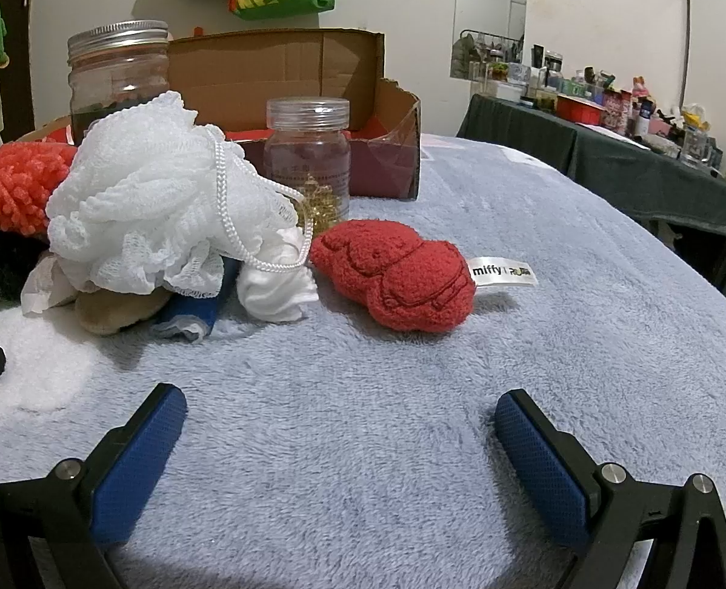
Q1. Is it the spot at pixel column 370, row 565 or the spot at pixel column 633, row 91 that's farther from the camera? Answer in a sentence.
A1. That would be the spot at pixel column 633, row 91.

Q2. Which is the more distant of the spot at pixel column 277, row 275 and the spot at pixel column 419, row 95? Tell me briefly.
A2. Looks like the spot at pixel column 419, row 95.

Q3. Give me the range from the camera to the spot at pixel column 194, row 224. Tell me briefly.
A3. About 9.9 centimeters from the camera.

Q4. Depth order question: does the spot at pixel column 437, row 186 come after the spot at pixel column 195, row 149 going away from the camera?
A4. yes

